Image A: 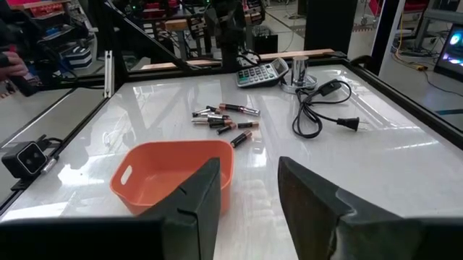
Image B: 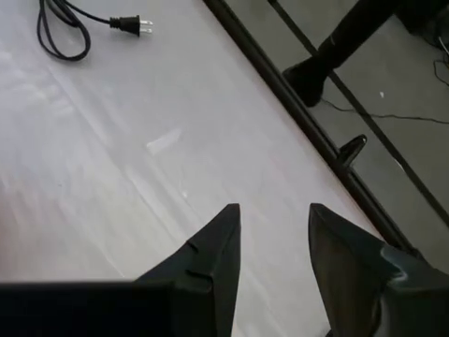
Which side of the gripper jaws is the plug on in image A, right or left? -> Right.
